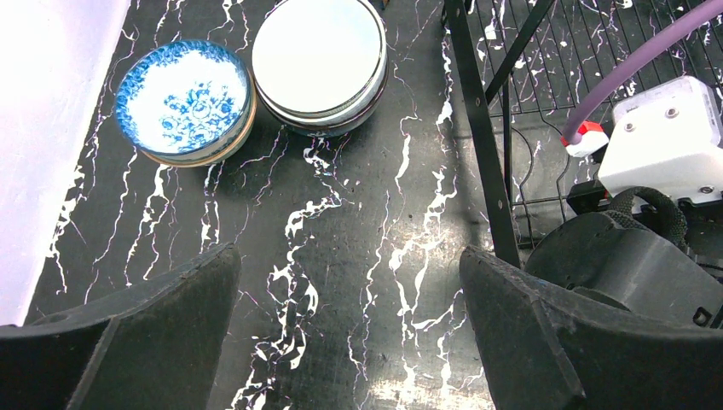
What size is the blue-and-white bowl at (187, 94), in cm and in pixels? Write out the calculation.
True span ≈ 12.0 cm
Edge pixels: (116, 103), (256, 103)
Span in pixels = 256 - 116 = 140 px
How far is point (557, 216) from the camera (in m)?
0.36
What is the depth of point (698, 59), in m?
0.39
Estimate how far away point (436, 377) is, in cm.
33.3
